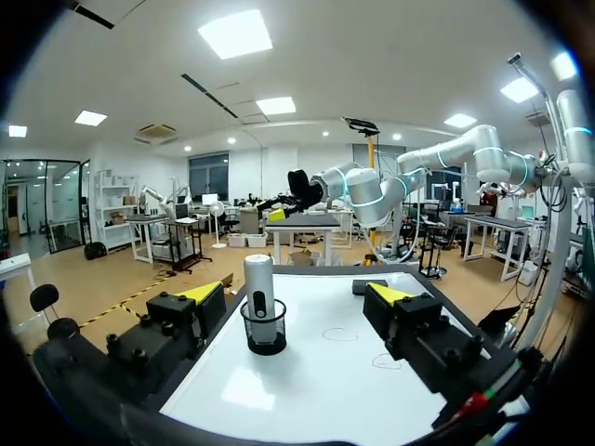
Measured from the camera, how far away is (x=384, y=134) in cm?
405.8

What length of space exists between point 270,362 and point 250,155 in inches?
222.28

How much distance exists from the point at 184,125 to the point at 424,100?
14.960 ft

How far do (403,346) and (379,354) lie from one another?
335 millimetres

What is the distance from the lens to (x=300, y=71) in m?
1.958

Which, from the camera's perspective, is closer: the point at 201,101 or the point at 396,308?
the point at 396,308

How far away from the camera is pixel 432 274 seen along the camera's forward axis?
2.046 m

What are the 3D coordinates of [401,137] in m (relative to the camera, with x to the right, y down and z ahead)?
(2.591, -1.967, 4.145)

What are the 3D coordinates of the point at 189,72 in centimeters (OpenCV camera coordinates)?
(-130.2, -174.3, 161.4)

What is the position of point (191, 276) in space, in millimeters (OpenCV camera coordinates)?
(-1451, 825, 2345)

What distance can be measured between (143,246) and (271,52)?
417.7 centimetres

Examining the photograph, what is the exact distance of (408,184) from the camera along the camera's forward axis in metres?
0.674

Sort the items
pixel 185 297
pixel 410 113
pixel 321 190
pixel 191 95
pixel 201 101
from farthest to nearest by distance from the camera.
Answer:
1. pixel 410 113
2. pixel 201 101
3. pixel 191 95
4. pixel 321 190
5. pixel 185 297

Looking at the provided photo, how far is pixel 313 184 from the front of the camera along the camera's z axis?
572 mm

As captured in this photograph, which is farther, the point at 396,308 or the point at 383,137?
the point at 383,137

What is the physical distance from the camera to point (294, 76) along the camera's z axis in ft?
6.881

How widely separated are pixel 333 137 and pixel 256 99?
2.499 meters

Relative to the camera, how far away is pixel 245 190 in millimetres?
5477

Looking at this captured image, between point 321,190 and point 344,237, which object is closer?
point 321,190

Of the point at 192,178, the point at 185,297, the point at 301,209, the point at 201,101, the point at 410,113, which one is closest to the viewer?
the point at 185,297

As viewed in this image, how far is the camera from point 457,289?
1.636 meters

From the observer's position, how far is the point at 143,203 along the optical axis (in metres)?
2.517

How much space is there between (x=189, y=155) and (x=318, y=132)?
13.613 ft
